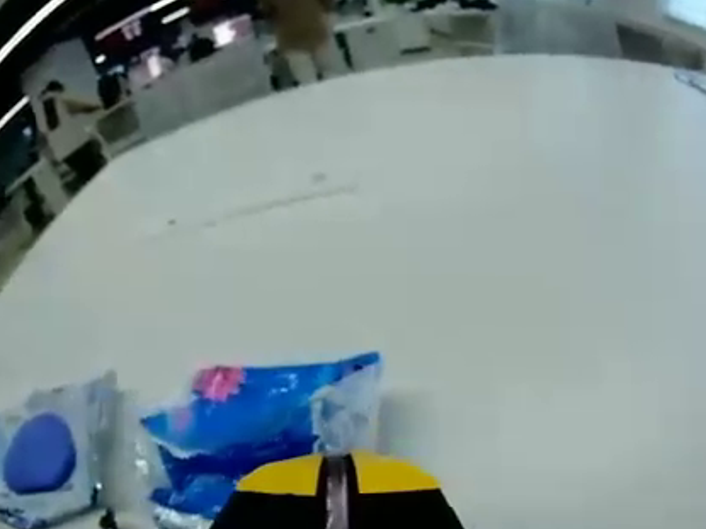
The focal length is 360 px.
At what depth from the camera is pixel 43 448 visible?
0.578ft

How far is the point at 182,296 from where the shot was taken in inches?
11.66

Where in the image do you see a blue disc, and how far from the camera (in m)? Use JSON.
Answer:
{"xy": [45, 453], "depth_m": 0.173}

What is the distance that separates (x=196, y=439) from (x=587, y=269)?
0.878 ft

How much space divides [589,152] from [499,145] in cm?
11.3

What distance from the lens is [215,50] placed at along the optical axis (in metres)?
2.07

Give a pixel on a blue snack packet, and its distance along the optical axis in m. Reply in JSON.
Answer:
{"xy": [257, 422], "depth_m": 0.144}

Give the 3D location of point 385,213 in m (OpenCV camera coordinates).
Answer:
(0.029, -0.046, 0.320)

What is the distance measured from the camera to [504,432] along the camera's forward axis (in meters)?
0.16

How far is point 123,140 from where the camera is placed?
7.293 ft

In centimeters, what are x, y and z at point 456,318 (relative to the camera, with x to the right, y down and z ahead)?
(6.5, 3.3, 21.8)

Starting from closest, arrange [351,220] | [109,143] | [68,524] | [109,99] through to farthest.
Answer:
1. [68,524]
2. [351,220]
3. [109,99]
4. [109,143]

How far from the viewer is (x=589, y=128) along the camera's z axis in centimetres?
39.0

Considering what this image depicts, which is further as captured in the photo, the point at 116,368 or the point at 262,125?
the point at 262,125

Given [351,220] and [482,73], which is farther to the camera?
[482,73]

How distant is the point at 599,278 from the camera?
0.21 metres

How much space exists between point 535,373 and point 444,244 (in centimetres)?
12.6

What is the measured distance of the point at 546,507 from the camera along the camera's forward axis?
4.78 inches

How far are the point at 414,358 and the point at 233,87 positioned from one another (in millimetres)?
992
